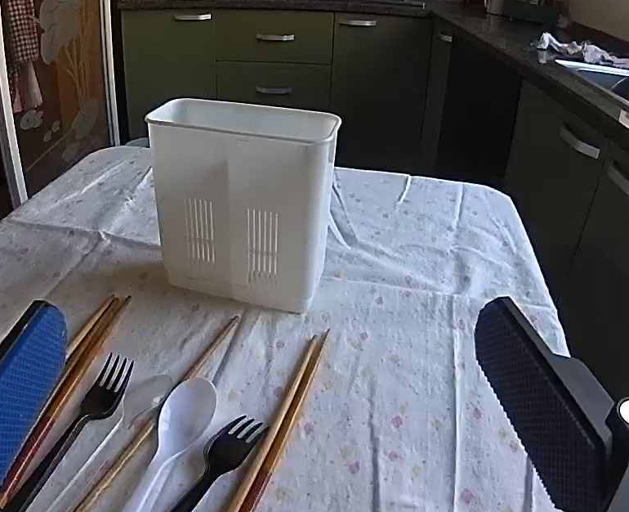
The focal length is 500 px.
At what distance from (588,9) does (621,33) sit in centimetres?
23.5

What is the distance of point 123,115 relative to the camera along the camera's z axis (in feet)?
6.712

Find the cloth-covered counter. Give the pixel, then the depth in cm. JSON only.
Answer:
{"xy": [432, 446], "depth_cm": 32.4}

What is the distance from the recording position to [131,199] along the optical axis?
1.883ft

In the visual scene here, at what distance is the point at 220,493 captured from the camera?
0.285 metres

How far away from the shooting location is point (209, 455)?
0.979ft

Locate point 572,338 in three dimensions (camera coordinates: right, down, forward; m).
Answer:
(0.489, 0.172, 0.865)

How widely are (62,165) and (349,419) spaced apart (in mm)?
1537

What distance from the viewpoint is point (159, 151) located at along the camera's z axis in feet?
1.211

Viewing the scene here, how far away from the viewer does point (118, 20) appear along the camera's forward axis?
1798 mm

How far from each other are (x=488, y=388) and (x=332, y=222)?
0.881 feet

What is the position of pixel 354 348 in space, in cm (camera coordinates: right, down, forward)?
(3.3, 7.5, 40.3)

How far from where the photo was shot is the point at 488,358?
0.364 ft

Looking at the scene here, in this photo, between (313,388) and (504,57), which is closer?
(313,388)

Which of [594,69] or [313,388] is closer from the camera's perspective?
[313,388]

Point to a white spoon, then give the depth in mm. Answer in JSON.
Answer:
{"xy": [154, 464], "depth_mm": 294}

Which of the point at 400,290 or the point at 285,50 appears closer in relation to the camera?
the point at 400,290

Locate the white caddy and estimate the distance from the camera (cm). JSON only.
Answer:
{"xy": [243, 193], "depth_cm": 37.3}

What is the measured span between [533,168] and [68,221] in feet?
3.106

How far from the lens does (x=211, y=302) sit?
0.435 metres
